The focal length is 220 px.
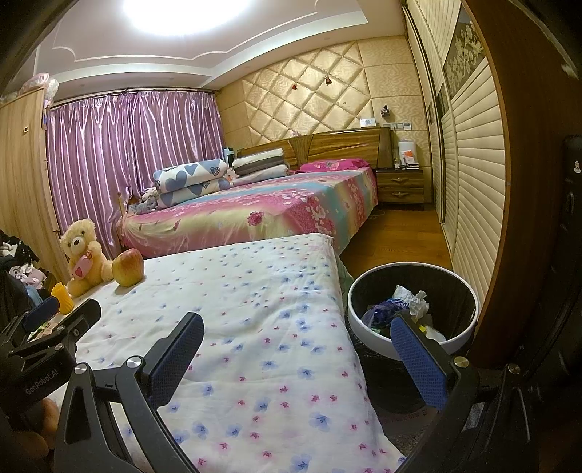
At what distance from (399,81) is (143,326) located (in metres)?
2.834

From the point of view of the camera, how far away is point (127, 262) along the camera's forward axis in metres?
0.400

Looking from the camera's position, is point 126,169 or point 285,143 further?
point 285,143

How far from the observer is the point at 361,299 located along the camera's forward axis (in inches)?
13.12

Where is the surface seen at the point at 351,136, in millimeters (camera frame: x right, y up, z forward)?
(629, 1291, 2244)

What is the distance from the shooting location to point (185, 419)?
5.45 inches

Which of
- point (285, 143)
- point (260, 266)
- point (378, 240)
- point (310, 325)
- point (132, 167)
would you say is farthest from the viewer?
point (285, 143)

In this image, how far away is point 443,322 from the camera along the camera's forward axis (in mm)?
332

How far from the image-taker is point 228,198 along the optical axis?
4.189ft

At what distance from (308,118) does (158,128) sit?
1.913 meters

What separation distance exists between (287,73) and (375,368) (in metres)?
3.180

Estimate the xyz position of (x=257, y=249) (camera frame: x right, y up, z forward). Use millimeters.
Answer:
(-83, 3, 479)

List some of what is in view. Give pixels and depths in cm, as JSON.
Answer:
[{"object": "black liner", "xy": [447, 298], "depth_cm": 32.0}]

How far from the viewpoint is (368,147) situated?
2.196m

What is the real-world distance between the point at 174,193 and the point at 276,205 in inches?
50.14

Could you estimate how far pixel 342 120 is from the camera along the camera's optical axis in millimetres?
2278

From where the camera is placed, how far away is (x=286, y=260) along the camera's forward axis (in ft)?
1.343

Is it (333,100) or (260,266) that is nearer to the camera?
(260,266)
